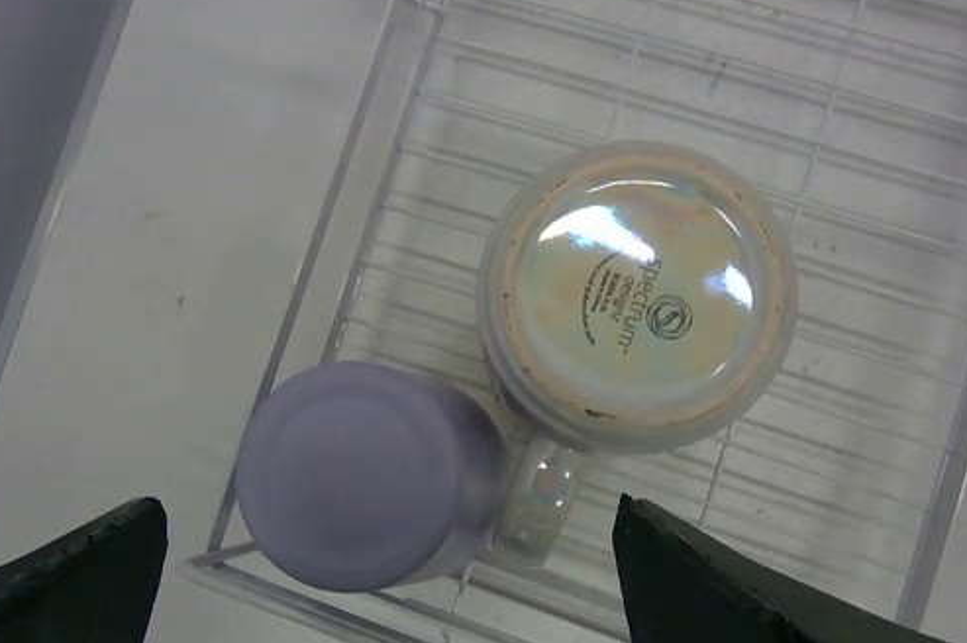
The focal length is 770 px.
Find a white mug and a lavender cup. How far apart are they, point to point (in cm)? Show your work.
White mug: at (638, 287), depth: about 20.9 cm
Lavender cup: at (363, 475), depth: about 19.9 cm
Gap across the image: about 9.0 cm
Depth gap = 20.9 - 19.9 = 1.0 cm
Straight-line distance = sqrt(gap across the image^2 + depth gap^2) = sqrt(9.0^2 + 1.0^2) = 9.1 cm
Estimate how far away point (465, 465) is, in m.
0.199
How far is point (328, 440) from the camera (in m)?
0.199
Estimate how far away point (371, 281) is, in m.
0.381
